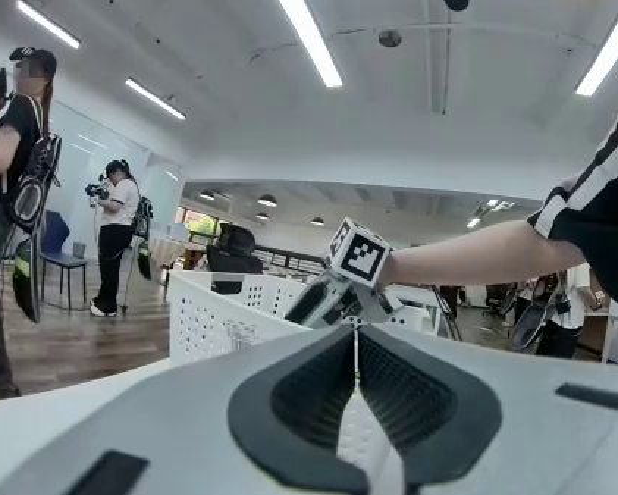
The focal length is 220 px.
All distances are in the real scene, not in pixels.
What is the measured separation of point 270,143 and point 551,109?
4.673 metres

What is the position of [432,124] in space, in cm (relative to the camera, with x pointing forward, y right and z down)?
(258.3, 175.5, -180.5)

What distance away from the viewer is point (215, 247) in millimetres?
1632

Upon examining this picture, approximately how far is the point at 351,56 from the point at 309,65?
69.3 cm

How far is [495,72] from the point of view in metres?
1.532

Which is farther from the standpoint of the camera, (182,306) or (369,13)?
(369,13)

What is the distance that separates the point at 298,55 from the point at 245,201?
14.301 ft

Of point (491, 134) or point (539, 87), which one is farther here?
point (491, 134)

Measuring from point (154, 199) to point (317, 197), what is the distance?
3834 mm

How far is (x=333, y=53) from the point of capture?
2.291 m

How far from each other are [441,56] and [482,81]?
27.56 inches

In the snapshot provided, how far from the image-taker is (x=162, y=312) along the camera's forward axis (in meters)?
2.616

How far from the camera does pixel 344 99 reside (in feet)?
10.271

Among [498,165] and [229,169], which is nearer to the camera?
[498,165]

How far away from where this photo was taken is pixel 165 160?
450.8cm

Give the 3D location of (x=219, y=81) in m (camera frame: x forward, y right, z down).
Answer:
(3.404, -1.795, -2.959)

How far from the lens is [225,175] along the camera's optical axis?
4.508 m

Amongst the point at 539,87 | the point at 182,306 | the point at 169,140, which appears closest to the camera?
the point at 182,306

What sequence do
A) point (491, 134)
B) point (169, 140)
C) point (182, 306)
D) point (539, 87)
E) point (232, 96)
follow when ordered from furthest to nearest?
point (169, 140) > point (232, 96) > point (491, 134) > point (539, 87) > point (182, 306)

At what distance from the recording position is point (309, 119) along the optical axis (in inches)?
141.50

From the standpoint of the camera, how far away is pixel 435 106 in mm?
2459

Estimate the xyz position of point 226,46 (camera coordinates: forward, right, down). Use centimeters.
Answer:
(254.9, -140.9, -293.8)

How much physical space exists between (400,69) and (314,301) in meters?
3.263
